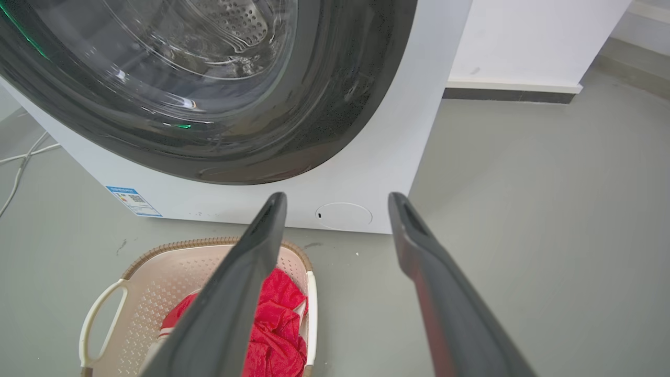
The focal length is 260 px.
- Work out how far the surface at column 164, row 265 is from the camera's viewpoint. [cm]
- 44.1 centimeters.
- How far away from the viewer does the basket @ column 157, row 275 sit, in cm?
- 44.0 centimeters.
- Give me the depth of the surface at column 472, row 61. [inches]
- 32.4 inches.
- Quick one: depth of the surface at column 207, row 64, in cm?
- 34.7 centimeters.
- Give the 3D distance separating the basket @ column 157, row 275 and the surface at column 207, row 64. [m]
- 0.358 meters.
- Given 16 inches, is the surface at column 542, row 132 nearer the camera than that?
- No.
